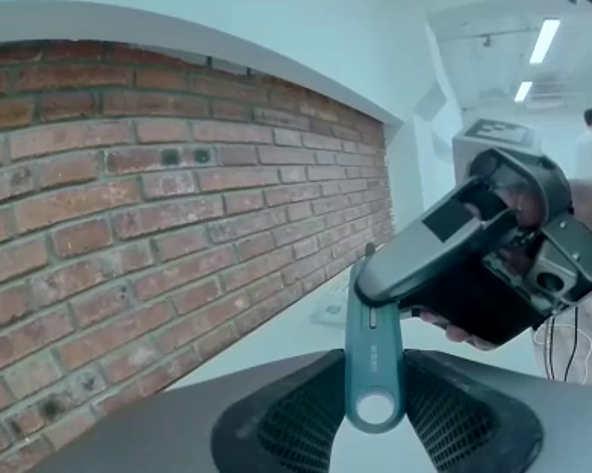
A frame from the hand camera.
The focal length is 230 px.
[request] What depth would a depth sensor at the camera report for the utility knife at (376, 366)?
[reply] It's roughly 9.6cm from the lens.
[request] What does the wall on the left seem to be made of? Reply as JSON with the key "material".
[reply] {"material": "brick"}
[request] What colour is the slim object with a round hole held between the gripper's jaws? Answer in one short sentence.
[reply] It is teal.
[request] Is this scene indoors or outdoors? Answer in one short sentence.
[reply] It is indoors, in a room with ceiling lights.
